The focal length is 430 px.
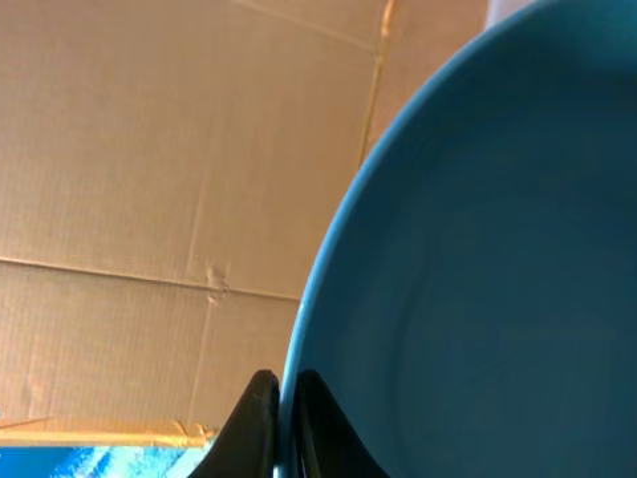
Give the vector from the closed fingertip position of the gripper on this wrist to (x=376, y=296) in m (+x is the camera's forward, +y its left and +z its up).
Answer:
(0.023, -0.023, 0.018)

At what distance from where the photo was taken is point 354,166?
655mm

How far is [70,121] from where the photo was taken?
498mm

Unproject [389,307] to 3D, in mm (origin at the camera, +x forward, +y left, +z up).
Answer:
(120, -19, -19)

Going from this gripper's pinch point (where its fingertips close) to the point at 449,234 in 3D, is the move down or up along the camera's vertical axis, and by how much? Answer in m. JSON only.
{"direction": "up", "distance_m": 0.035}

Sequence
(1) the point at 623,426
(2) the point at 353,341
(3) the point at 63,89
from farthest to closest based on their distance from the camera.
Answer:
(3) the point at 63,89 → (1) the point at 623,426 → (2) the point at 353,341

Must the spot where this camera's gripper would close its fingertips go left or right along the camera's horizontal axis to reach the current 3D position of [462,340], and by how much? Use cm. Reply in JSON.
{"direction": "right", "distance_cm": 4.9}

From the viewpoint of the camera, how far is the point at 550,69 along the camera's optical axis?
12.1 centimetres

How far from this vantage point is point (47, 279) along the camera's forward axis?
50.9 centimetres

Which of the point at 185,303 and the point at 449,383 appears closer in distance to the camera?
the point at 449,383

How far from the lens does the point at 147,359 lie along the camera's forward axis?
0.570m

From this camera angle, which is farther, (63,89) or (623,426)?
(63,89)

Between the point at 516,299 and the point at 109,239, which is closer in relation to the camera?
the point at 516,299

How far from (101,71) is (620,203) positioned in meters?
0.547

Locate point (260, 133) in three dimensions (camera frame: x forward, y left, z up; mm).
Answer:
(592, 81, 146)

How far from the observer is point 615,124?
0.134 meters

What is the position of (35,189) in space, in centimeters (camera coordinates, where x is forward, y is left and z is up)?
(49.2, 34.1, 6.0)

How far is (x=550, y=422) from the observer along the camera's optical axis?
0.137 metres

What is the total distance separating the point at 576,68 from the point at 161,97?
512 millimetres

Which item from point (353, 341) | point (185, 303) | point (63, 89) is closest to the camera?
point (353, 341)

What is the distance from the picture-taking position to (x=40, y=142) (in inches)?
19.23

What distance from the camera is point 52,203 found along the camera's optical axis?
50.1 centimetres

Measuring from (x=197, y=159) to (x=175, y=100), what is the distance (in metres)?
0.080

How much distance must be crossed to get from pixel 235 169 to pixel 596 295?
1.644ft

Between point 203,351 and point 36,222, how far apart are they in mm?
273

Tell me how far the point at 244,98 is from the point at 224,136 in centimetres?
5.8

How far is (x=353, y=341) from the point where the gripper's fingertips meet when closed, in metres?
0.027
